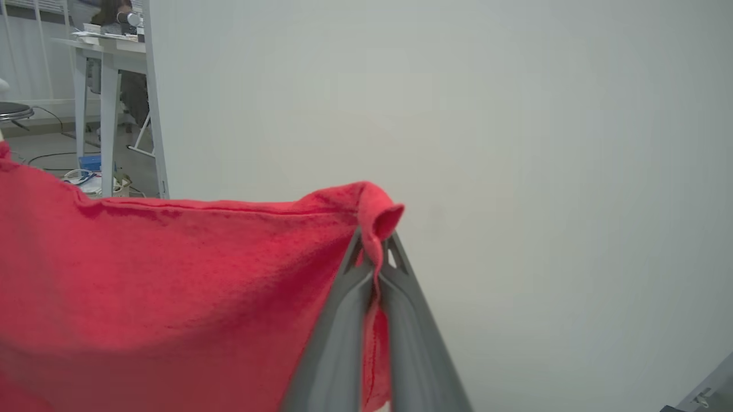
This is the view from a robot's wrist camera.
distance from point (615, 290) to point (192, 122) (cm) = 81
distance from point (491, 387) to point (186, 116) (cm) = 84
distance from point (665, 395) to point (641, 350) (cm) = 11
sensor-to-point (615, 290) distance (cm) = 40
camera-nearest of point (192, 122) and point (571, 315) = point (571, 315)
nearer to lens (point (641, 350) / point (491, 387)) = point (641, 350)
point (665, 395) distance from viewpoint (cm) = 44
lens-to-point (186, 116) distance (cm) = 59
